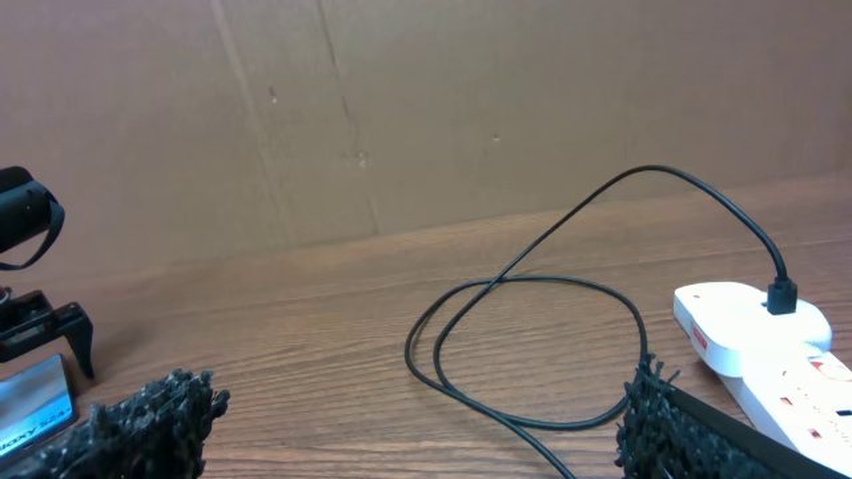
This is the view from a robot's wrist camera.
The approach-axis offset between the TCP and the strip located at (759, 349) is 6 inches.
Relative to the jaws, the side-to-side position of the plug located at (782, 296) is 9 inches right.
From the hand's current position, the strip located at (759, 349) is to the right.
